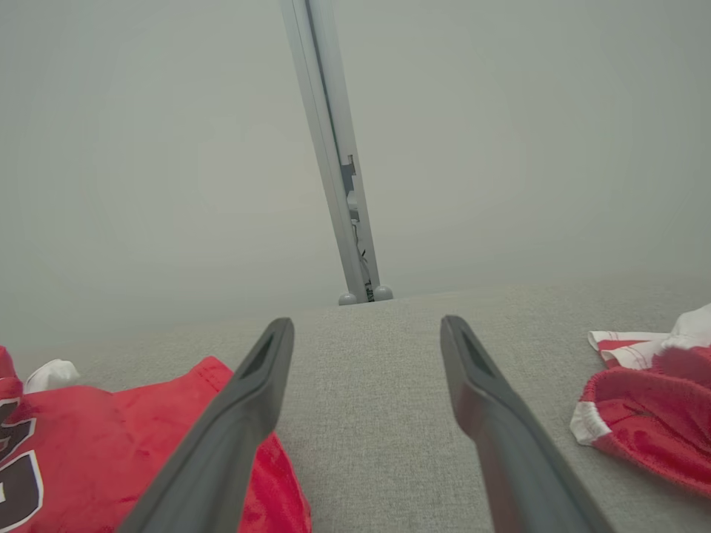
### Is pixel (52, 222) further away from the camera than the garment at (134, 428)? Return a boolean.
true

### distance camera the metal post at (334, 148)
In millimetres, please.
657 mm

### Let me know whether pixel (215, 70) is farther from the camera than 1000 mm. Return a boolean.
false

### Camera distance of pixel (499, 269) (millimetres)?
718 mm

